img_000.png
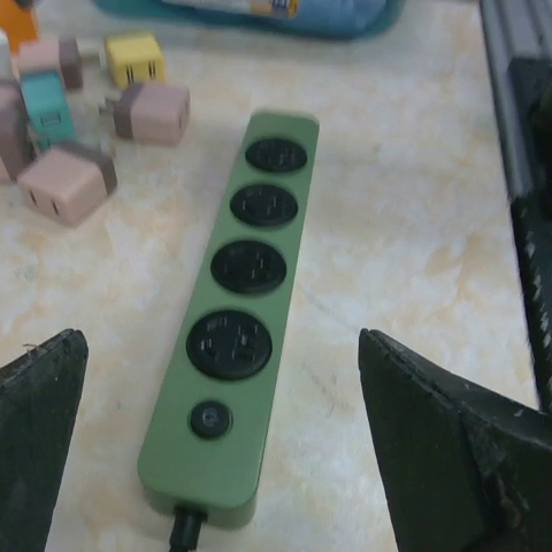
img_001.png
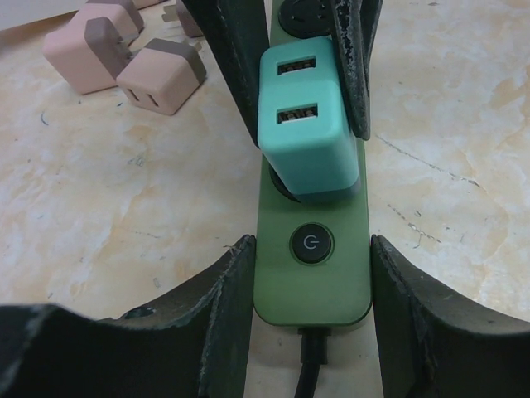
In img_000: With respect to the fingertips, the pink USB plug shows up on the left side of the frame.
